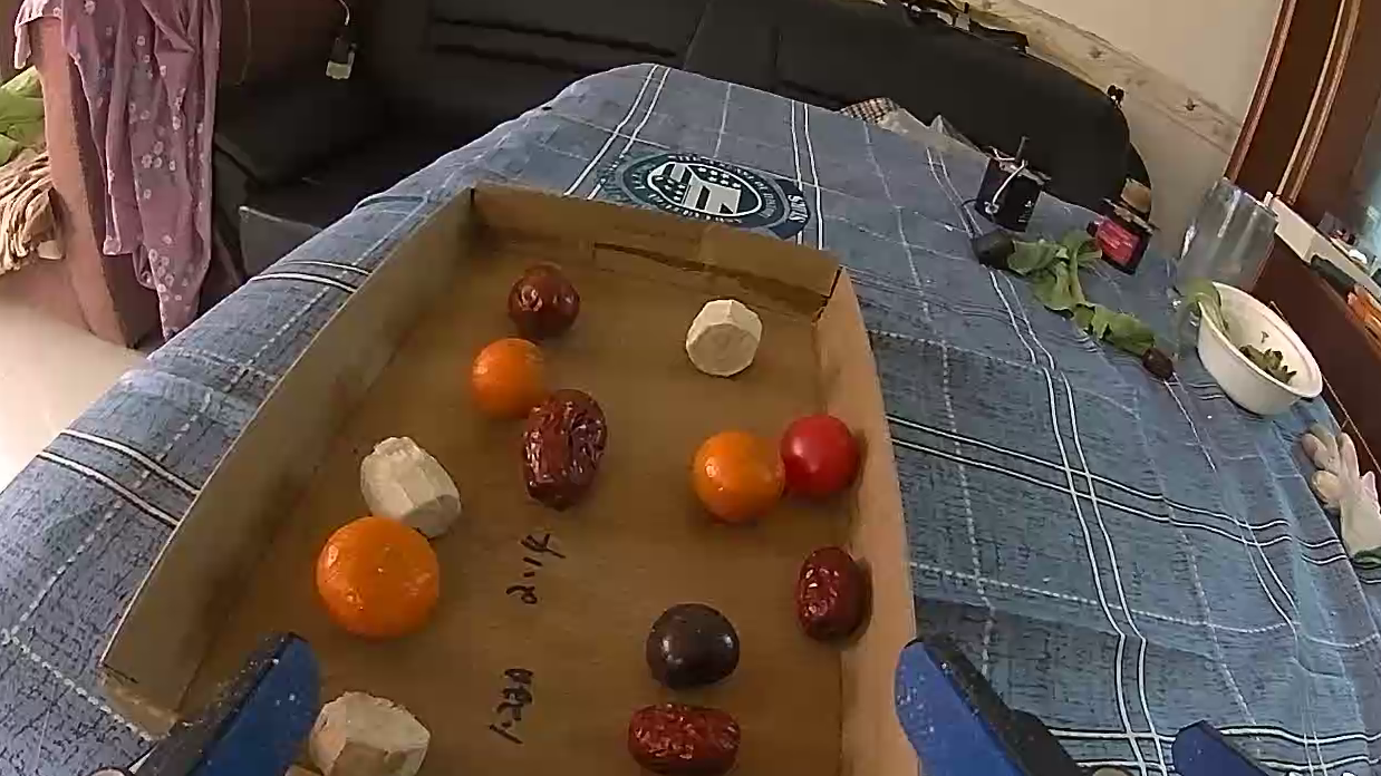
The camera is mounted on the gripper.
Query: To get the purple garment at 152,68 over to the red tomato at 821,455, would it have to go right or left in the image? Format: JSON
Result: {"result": "right"}
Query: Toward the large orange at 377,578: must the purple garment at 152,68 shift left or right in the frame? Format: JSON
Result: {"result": "right"}
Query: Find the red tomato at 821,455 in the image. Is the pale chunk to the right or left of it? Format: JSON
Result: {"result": "left"}
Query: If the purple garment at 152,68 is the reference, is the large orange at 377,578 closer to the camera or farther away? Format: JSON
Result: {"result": "closer"}
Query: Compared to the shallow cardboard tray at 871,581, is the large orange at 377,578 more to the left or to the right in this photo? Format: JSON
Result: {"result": "left"}
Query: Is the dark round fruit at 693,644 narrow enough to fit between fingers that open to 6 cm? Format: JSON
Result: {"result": true}
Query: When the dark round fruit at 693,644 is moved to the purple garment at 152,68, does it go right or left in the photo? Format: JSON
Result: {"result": "left"}
